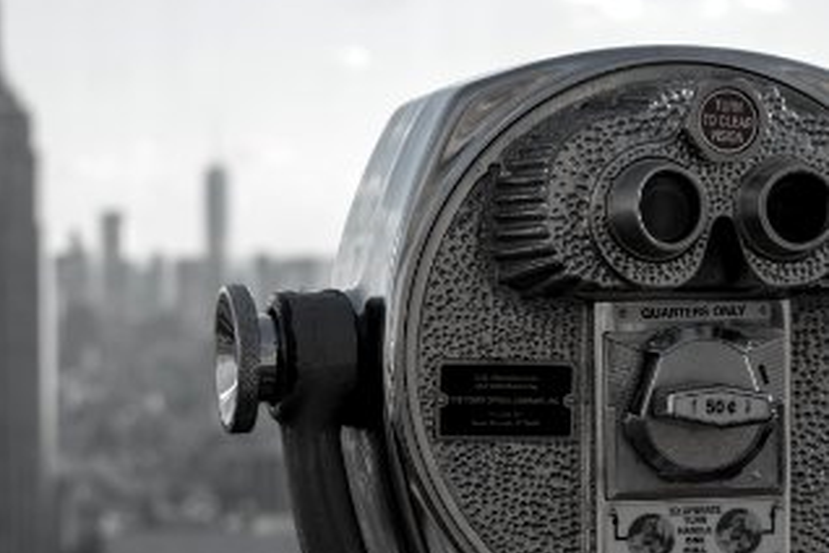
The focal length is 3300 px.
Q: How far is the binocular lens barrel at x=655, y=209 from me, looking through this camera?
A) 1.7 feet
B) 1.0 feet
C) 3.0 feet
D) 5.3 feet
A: D
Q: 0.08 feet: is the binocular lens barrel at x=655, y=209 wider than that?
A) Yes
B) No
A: A
